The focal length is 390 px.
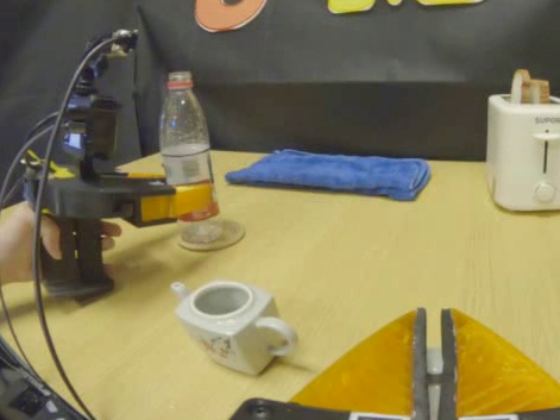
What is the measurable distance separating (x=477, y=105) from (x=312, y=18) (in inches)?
17.22

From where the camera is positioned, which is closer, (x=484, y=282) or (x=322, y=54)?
(x=484, y=282)

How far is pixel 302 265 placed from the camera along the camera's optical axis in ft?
1.328

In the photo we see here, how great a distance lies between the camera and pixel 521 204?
1.418ft

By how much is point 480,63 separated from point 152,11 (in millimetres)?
1015

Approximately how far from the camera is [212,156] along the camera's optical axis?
97.1 cm

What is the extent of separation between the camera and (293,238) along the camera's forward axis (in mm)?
474

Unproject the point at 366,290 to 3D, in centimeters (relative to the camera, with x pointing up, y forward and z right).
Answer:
(-8.6, 34.2, 7.5)

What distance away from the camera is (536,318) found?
0.242m

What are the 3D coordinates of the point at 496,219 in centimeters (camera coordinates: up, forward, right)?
(-2.1, 43.3, 27.5)

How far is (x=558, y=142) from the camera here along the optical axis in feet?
1.217

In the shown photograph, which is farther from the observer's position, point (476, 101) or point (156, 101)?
point (156, 101)

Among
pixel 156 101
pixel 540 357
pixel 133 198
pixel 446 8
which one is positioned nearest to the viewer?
pixel 540 357

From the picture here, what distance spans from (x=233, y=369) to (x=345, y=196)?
0.403 metres

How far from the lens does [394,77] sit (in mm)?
691

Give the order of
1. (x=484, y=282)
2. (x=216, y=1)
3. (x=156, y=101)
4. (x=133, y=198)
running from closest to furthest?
1. (x=484, y=282)
2. (x=133, y=198)
3. (x=216, y=1)
4. (x=156, y=101)

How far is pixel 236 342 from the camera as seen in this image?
23.1 cm

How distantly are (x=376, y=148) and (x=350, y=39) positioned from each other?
0.272 meters

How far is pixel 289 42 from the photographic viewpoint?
811 millimetres

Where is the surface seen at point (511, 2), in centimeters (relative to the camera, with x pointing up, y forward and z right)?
(41.9, 48.3, 38.2)

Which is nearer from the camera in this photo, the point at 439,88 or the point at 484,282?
the point at 484,282

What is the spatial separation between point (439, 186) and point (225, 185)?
1.295 feet

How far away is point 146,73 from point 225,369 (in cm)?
109.7
